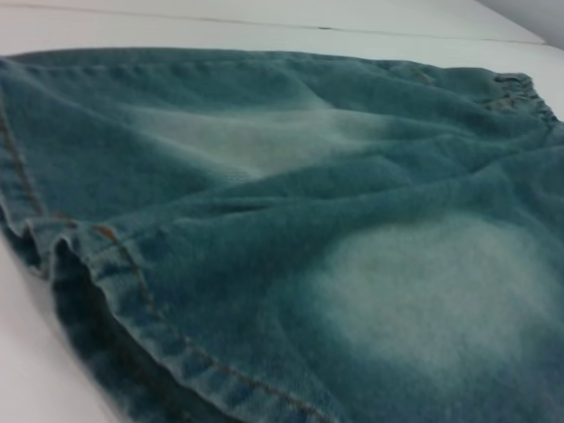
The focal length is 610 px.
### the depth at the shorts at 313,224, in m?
0.277 m.

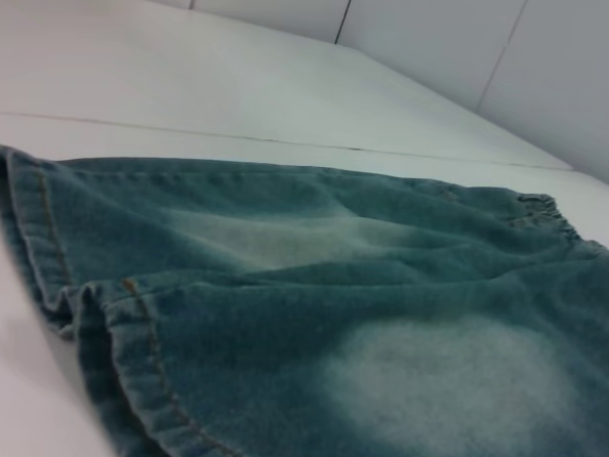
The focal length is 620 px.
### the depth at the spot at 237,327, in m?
0.270 m.

